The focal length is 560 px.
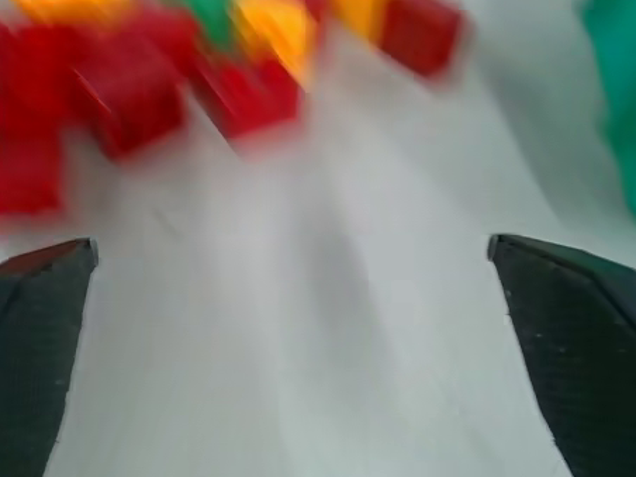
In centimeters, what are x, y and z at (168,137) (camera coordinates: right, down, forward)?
(-5.6, -3.8, 20.2)

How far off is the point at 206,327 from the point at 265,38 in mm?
114

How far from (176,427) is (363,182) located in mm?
105

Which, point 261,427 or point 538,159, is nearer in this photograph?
point 261,427

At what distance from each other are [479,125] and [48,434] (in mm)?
194

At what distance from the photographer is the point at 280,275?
6.99 inches

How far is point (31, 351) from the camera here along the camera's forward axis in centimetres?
7.2

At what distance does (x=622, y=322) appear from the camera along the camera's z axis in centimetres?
7.1

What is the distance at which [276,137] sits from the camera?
8.37 inches

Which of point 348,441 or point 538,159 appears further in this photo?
point 538,159

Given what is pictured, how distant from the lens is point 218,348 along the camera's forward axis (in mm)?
161

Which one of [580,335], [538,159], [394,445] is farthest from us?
[538,159]

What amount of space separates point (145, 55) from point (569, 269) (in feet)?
0.521

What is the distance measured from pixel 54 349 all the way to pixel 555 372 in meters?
0.075

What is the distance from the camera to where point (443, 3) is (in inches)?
8.89

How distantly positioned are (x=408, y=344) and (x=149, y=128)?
0.378ft

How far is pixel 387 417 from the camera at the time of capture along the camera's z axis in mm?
153

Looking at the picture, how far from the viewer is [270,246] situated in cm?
18.4

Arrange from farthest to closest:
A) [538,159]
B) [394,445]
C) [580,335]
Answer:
[538,159], [394,445], [580,335]

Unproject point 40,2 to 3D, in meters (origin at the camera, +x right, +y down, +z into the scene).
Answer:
(-0.110, -0.094, 0.206)

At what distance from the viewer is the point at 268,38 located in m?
0.211

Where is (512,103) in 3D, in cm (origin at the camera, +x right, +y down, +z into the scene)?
(8.0, -5.6, 23.4)

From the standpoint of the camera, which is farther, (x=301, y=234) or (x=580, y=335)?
(x=301, y=234)
